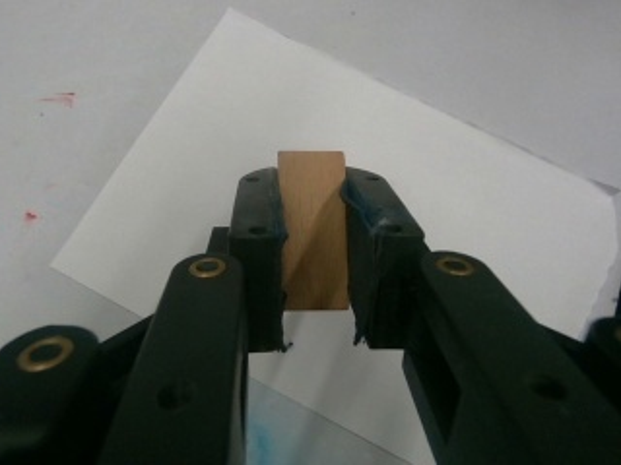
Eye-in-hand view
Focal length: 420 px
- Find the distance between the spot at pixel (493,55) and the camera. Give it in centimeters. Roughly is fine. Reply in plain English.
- The estimated depth of the spot at pixel (493,55) from the camera is 16 centimeters.
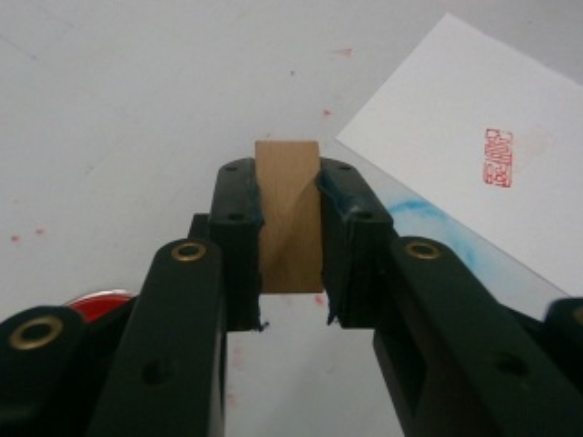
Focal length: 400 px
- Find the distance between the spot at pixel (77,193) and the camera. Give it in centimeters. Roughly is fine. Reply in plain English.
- The estimated depth of the spot at pixel (77,193) from the camera is 19 centimeters.
